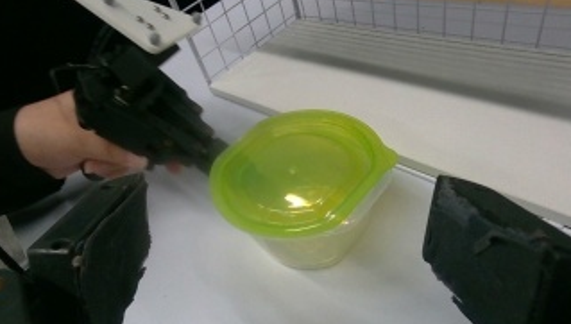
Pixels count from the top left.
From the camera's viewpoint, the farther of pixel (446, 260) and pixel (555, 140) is pixel (555, 140).
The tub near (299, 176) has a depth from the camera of 9.2 in.
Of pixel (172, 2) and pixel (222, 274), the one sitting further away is pixel (172, 2).
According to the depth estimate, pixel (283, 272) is 10.1 in from the camera.
